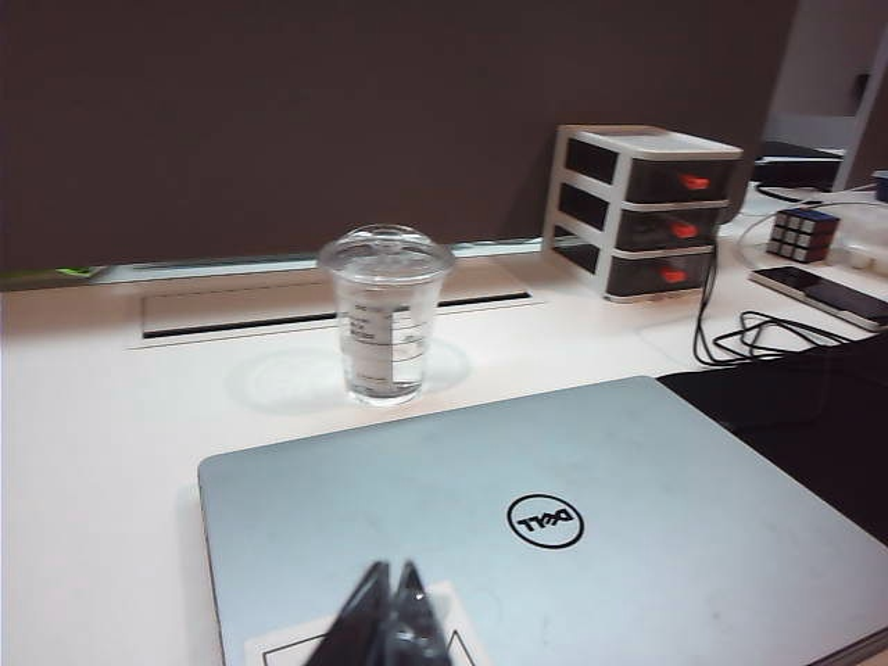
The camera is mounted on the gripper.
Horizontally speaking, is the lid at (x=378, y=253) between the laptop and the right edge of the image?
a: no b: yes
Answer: a: no
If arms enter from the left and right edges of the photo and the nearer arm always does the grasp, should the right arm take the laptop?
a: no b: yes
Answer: b: yes
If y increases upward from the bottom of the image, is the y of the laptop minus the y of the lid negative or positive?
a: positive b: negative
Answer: b: negative
